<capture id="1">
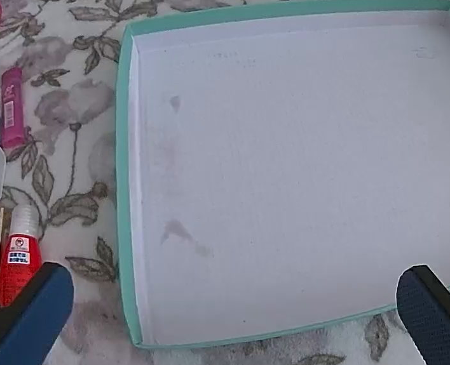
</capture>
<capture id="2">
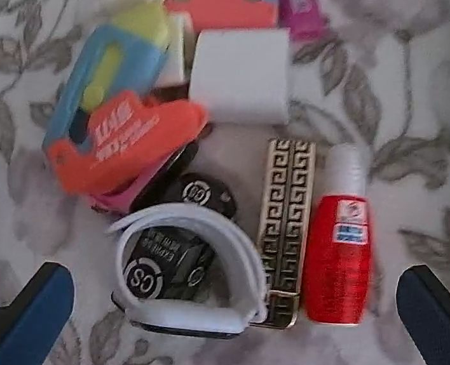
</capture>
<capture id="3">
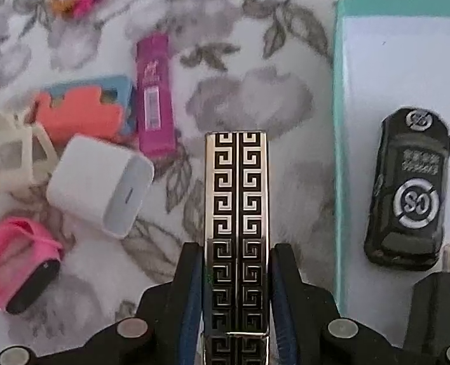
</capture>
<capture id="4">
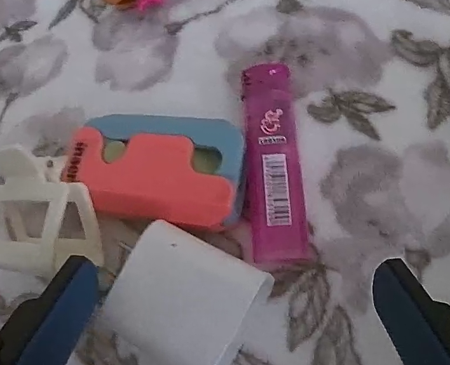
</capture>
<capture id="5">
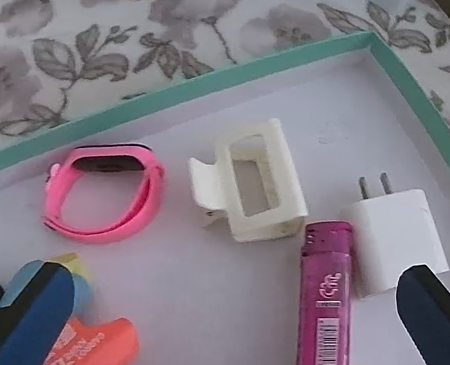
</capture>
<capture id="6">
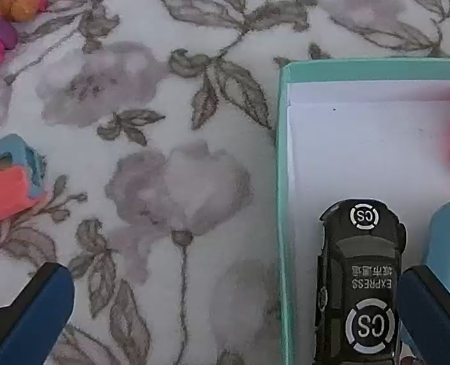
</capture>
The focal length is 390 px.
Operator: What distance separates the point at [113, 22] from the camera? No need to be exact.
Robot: Around 22 cm.
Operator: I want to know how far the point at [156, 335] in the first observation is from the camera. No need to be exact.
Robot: 20 cm from the camera.
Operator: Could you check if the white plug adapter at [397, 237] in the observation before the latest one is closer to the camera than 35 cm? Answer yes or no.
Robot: Yes
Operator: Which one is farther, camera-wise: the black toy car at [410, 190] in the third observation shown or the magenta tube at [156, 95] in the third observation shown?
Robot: My answer is the magenta tube.
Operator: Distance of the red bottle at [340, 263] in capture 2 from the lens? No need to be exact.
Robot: Depth: 15 cm.
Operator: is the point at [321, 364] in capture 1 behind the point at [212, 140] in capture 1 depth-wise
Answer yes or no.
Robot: No
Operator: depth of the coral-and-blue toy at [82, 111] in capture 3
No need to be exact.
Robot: 21 cm or so.
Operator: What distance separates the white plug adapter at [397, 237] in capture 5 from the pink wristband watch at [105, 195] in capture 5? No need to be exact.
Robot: Somewhere around 15 cm.
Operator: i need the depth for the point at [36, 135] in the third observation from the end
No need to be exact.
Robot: About 18 cm.
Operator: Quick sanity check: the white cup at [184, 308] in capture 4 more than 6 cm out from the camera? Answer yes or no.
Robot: Yes
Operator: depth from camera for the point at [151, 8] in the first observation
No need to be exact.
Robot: The camera is 34 cm from the point at [151, 8] in the first observation.
